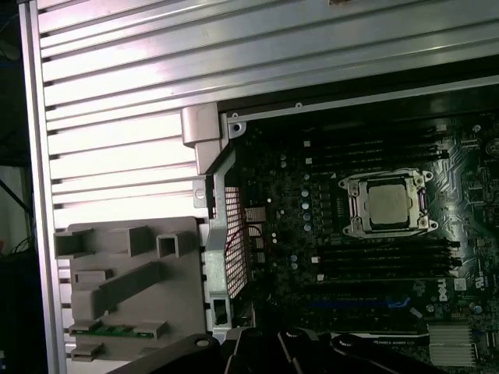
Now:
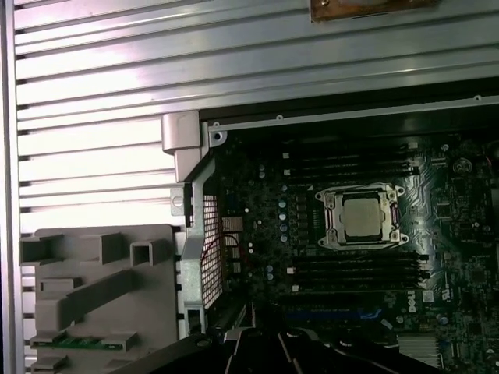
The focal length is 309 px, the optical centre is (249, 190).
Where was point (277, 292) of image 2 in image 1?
[302, 281]
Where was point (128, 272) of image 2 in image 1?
[155, 263]
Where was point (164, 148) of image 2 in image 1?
[184, 141]
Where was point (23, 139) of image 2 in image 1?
[52, 138]
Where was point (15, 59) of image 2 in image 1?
[42, 62]
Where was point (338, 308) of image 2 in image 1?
[365, 297]
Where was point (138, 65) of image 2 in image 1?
[157, 60]
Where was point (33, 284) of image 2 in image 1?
[68, 276]
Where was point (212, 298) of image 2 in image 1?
[237, 288]
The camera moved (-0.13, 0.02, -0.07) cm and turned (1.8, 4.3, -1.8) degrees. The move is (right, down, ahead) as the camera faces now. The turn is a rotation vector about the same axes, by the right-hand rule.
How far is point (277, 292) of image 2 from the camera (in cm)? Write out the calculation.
Same point in image 1: (302, 281)
Lens distortion: small
Without the rotation = (302, 281) rotated by (-1.8, -4.3, 1.8) degrees = (276, 292)
Disparity in x = 276 - 277 = -1 px, too small to triangulate
Estimated depth: about 36.9 cm
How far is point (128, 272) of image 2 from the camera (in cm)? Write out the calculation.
Same point in image 1: (155, 263)
Lens distortion: small
Without the rotation = (155, 263) rotated by (-1.8, -4.3, 1.8) degrees = (126, 272)
Disparity in x = 126 - 128 = -2 px, too small to triangulate
Estimated depth: about 41.4 cm
